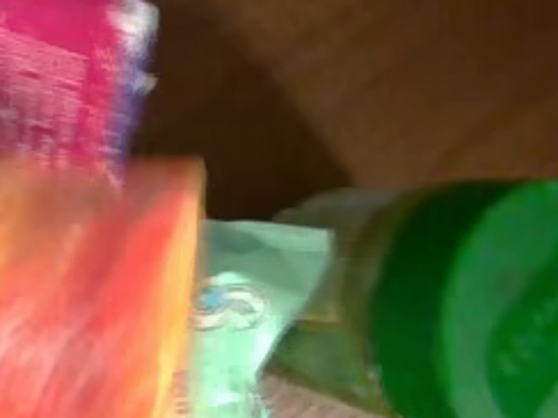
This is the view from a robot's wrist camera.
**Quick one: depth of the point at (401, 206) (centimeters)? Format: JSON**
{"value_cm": 18.7}

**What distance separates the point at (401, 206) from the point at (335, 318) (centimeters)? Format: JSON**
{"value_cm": 3.1}

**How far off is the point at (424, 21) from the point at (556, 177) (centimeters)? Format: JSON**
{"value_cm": 8.4}

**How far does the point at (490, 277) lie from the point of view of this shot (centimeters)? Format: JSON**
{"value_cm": 16.7}

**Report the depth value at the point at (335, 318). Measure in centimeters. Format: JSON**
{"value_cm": 18.8}

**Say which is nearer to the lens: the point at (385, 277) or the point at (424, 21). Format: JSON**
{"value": "point at (385, 277)"}

